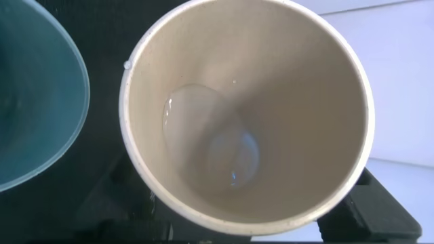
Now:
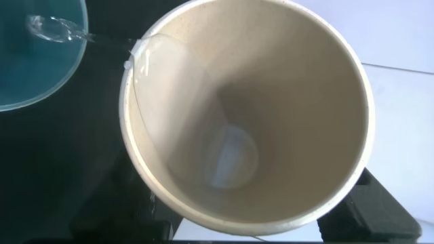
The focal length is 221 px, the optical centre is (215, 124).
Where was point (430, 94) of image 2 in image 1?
out of view
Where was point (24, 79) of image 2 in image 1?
[49, 135]
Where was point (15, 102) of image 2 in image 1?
[38, 165]
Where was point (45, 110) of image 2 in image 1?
[102, 142]
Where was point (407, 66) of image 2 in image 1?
out of view
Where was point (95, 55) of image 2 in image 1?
hidden
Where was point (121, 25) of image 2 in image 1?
hidden
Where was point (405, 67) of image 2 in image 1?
out of view
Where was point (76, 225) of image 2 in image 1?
on the gripper
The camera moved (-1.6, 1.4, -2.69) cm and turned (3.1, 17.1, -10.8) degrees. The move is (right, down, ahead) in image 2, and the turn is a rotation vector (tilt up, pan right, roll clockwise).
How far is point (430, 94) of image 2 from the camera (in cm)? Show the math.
Same point in image 1: out of view, so can't triangulate
Depth ≈ 36.4 cm
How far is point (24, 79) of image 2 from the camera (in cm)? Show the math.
Same point in image 1: (49, 135)
Lens distortion: small
With the camera's turn undone = (49, 135) rotated by (-3.1, -17.1, 10.8) degrees = (-89, 103)
Disparity in x = -89 − 24 = -113 px
Pixels from centre = -89 − 215 = -304 px
Depth = (focal length × move right − pixels from centre × move ahead) / disparity = (221 × (-1.6) − (-304) × (-2.69)) / (-113) = (-353.6 − 817.76) / (-113) = -1171.36 / (-113) = 10.4 cm
